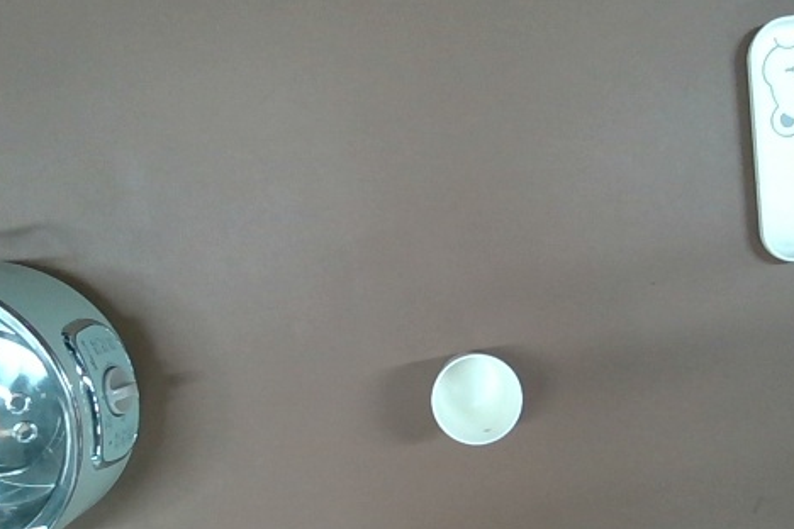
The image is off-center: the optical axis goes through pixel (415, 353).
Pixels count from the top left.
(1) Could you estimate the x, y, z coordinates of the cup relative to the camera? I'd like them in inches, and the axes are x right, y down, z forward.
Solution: 2.2, 1.6, 23.9
